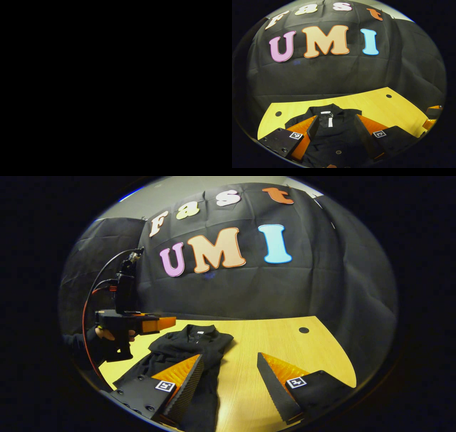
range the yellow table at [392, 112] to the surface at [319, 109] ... 0.428 m
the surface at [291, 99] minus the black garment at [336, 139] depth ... 0.344 m
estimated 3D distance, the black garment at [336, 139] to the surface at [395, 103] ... 0.449 m
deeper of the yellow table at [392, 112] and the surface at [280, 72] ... The surface at [280, 72]
